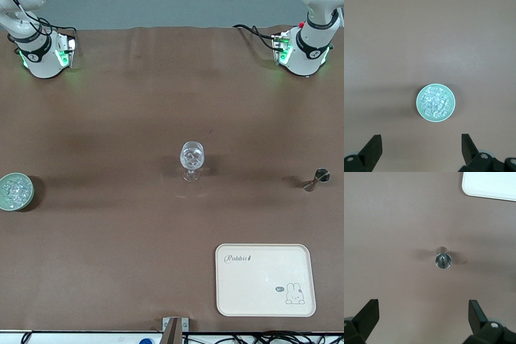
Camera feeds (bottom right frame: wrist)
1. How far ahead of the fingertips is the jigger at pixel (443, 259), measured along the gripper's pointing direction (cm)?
28.1 centimeters
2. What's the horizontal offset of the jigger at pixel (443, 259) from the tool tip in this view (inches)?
1.5 inches right
